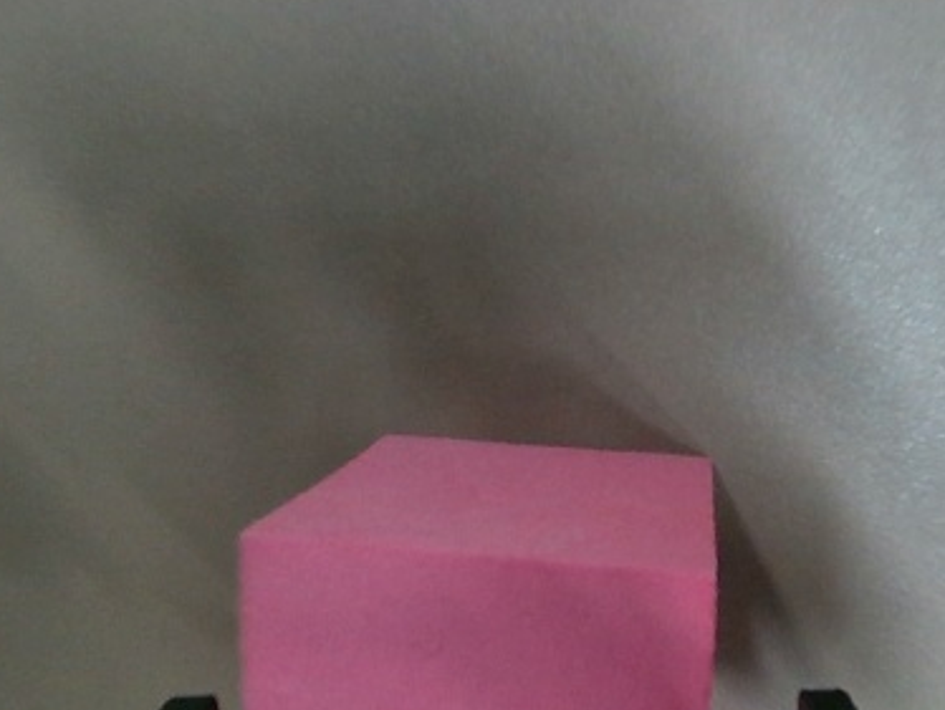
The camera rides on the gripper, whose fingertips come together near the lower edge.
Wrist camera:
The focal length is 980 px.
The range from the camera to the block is 11.2cm.
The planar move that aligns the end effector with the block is 0.1cm to the left and 3.4cm up.
